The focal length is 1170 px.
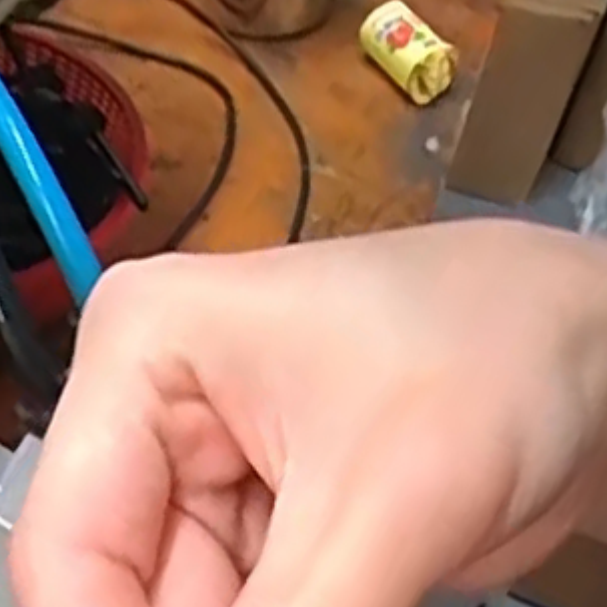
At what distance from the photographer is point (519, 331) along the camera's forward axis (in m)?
0.164

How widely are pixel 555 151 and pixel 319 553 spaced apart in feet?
5.266

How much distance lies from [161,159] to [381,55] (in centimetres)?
11.3

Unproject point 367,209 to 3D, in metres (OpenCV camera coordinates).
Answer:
(0.024, -0.036, 0.446)

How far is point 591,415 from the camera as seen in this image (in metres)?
0.166

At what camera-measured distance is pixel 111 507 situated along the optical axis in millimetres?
141

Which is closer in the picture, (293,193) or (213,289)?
(213,289)

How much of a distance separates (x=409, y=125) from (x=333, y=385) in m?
0.340

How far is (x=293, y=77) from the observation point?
0.498 metres

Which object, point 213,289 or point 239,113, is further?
point 239,113

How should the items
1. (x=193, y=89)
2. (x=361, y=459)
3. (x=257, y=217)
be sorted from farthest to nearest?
(x=193, y=89) → (x=257, y=217) → (x=361, y=459)

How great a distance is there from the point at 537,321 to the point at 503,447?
2.2 centimetres

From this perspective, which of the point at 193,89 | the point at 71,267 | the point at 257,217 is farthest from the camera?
the point at 193,89

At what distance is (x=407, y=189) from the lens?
1.504ft

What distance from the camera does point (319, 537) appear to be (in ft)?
0.475

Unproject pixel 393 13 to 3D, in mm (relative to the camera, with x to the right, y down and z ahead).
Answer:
(37, -121, 492)

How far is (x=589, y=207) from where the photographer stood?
3.204ft

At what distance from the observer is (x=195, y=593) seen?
15.1cm

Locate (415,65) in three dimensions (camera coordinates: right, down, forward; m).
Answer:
(0.046, -0.098, 0.490)

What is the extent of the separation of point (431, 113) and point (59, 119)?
0.171 meters

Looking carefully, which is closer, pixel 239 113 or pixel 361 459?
pixel 361 459

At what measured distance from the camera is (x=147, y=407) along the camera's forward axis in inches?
5.81
